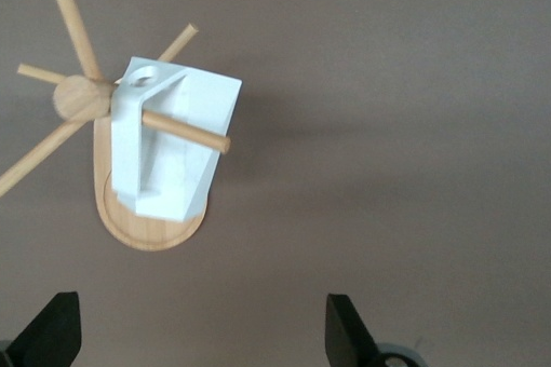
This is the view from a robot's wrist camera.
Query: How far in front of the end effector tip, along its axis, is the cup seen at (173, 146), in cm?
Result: Estimated 11.1 cm.
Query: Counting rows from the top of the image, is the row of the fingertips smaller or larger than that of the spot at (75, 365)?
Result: The row number is smaller for the fingertips.
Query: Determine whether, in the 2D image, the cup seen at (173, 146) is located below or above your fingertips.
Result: The cup seen at (173, 146) appears above the fingertips in the 2D image.
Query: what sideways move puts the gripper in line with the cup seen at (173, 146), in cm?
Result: Just about 2.6 cm left.
